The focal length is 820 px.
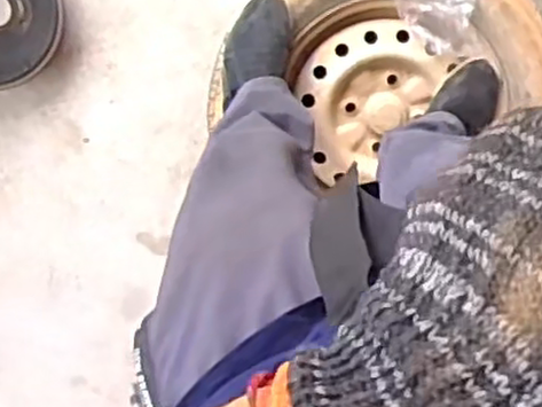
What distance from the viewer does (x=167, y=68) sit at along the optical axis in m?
1.419

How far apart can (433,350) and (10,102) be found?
54.48 inches

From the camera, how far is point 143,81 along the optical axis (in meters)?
1.425

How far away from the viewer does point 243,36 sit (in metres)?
1.208

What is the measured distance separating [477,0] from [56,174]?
780mm

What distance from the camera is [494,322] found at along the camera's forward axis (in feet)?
0.433

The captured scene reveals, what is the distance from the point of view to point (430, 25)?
1.252 meters

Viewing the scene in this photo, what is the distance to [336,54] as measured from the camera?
1291 millimetres

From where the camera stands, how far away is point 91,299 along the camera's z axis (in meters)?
1.531

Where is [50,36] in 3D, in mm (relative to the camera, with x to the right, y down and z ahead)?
(-383, -291, 1394)

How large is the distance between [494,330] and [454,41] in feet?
3.902

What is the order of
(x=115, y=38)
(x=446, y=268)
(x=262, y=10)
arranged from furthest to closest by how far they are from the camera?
(x=115, y=38)
(x=262, y=10)
(x=446, y=268)

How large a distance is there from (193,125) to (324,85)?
0.894ft

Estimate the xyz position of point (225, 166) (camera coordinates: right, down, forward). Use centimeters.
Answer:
(-4.4, -3.5, 77.2)

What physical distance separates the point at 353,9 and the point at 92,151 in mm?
533

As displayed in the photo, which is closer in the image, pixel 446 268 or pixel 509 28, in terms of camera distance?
pixel 446 268

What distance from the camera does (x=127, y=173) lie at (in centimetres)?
146.8

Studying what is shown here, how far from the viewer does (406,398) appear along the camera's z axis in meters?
0.134

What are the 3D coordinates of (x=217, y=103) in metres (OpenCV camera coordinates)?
(-0.085, -0.157, 1.279)

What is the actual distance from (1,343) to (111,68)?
0.565 meters

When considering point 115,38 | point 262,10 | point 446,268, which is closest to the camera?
point 446,268

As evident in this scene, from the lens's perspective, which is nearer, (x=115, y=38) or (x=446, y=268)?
(x=446, y=268)
